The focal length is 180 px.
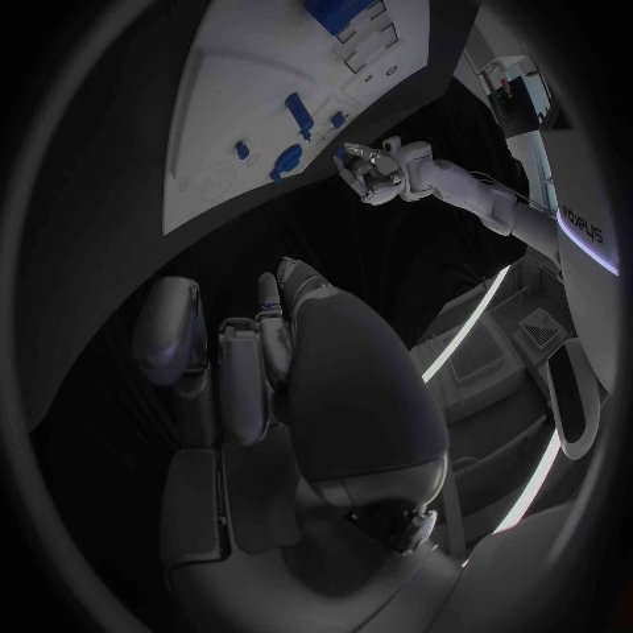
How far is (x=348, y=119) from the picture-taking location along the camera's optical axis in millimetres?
275

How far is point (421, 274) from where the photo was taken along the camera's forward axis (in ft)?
3.08

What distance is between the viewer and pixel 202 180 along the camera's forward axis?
0.582 feet

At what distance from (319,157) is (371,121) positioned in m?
0.17

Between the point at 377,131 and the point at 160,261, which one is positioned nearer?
the point at 160,261

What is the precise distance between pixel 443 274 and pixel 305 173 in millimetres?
1066

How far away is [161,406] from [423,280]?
5.442 ft

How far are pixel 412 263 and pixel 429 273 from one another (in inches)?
7.22

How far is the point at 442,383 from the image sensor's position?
200.1 centimetres

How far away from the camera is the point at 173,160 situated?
109mm

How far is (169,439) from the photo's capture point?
2.500 ft

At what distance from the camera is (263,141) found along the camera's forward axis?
0.19m

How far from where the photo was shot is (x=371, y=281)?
866mm

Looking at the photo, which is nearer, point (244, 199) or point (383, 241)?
point (244, 199)

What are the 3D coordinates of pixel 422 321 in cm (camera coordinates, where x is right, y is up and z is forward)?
(78.3, -2.9, 111.3)

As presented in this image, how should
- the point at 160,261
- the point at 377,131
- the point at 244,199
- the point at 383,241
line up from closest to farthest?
the point at 160,261, the point at 244,199, the point at 377,131, the point at 383,241

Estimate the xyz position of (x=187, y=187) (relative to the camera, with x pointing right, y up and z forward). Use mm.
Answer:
(-153, 127, 166)

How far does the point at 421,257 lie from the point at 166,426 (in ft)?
5.52

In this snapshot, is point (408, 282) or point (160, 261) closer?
point (160, 261)

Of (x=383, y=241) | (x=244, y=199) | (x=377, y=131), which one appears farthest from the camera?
(x=383, y=241)

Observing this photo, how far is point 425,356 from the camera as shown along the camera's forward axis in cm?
252.4

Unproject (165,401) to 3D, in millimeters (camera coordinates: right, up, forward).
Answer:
(-814, -382, 746)

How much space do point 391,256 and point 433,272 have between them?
38.0 cm
